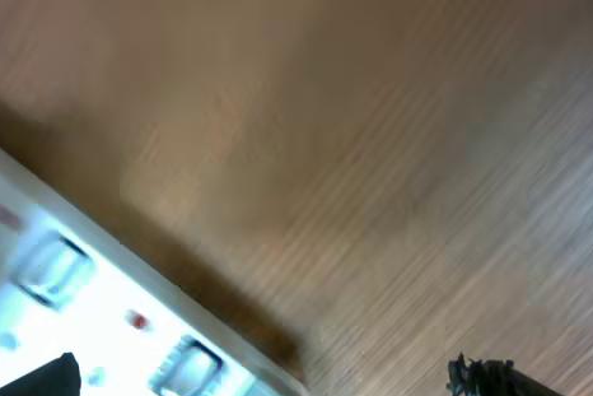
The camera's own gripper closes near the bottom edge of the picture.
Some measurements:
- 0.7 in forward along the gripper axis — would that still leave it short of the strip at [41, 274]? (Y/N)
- Y
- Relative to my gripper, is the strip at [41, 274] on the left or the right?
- left
